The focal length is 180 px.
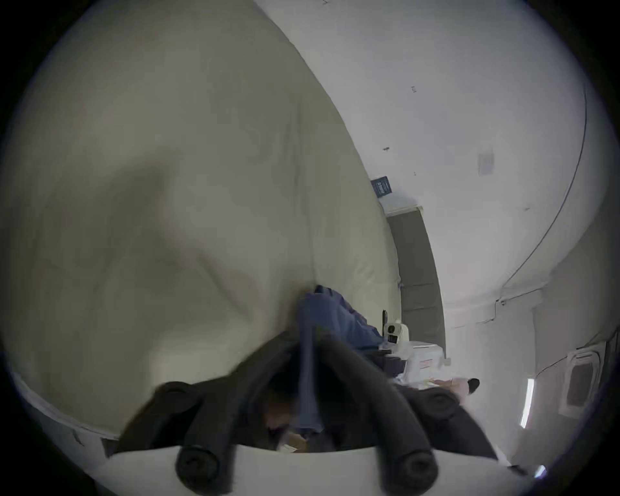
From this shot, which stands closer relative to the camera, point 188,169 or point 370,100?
point 188,169

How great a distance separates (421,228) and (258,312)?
4.687ft

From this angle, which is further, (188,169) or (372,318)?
(372,318)

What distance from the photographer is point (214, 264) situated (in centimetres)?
12.9

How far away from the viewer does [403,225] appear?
1331 millimetres

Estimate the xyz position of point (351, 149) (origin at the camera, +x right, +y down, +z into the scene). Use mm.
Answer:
(207, -502, 824)

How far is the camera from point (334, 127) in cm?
58.5

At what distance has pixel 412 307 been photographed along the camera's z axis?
99.4 centimetres

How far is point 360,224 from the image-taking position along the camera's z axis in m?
0.552

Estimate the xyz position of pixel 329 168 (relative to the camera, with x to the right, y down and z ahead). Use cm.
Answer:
(4.5, -18.9, 40.4)

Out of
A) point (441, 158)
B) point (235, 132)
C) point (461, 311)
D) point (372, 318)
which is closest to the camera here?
point (235, 132)

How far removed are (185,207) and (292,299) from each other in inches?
5.76

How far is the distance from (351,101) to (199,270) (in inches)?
43.74

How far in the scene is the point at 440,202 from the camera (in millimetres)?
1313

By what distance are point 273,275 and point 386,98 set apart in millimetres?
1116

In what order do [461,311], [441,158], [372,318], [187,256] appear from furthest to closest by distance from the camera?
1. [461,311]
2. [441,158]
3. [372,318]
4. [187,256]

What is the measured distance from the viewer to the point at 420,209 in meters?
1.335

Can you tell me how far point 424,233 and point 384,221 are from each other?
340 millimetres

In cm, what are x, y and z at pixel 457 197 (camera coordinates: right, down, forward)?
(127.5, -44.8, 121.6)

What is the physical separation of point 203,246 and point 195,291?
34 mm

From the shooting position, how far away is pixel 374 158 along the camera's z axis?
1.095 m

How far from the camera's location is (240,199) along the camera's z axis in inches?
6.32

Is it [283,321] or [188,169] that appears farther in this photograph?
[283,321]
